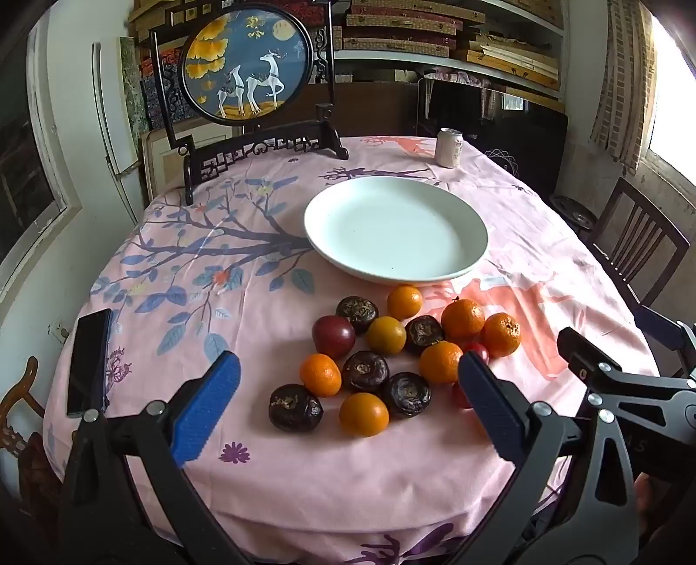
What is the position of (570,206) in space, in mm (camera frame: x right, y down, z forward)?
(1256, -390, 1080)

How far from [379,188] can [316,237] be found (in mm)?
174

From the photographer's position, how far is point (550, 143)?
106.6 centimetres

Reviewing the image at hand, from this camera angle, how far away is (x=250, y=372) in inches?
9.06

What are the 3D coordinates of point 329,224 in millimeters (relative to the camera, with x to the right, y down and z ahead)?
(-27, -73, 379)

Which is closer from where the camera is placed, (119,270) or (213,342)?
(213,342)

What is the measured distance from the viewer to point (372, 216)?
40.3 cm

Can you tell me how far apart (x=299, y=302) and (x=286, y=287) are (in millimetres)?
29

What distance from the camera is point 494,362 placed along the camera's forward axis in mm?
231

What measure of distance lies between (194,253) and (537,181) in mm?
1684

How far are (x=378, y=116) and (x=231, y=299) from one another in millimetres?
1191

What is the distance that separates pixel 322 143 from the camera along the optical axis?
2.068 ft

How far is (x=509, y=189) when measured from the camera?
1.602ft

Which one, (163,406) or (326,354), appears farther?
(326,354)

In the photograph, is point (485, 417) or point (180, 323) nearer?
point (485, 417)

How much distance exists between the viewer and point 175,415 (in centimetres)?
6.2

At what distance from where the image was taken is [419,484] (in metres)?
0.153

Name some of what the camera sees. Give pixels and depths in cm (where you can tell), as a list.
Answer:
- dark phone [89, 361]
- deer-painted screen [248, 65]: 41.2 cm
- white plate [472, 256]
- drink can [450, 147]: 53.9 cm
- pink tablecloth [269, 469]: 16.4 cm
